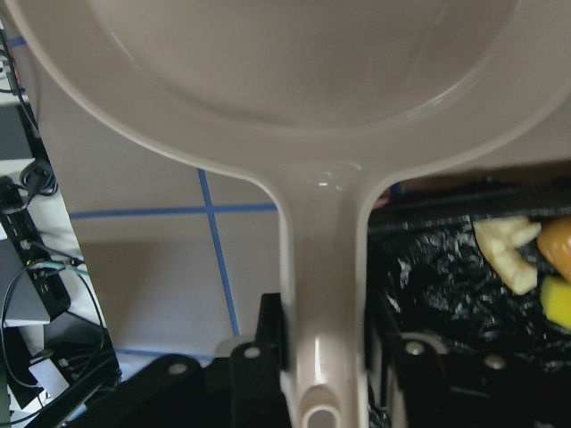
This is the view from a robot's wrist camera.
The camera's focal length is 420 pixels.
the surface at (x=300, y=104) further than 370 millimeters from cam No
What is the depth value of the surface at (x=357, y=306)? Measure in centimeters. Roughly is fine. 14 centimeters
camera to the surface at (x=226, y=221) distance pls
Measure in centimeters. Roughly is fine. 53 centimeters
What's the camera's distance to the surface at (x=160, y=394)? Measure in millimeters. 93 millimeters
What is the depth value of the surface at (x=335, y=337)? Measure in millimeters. 138 millimeters
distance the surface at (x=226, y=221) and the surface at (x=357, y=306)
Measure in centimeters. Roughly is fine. 40 centimeters
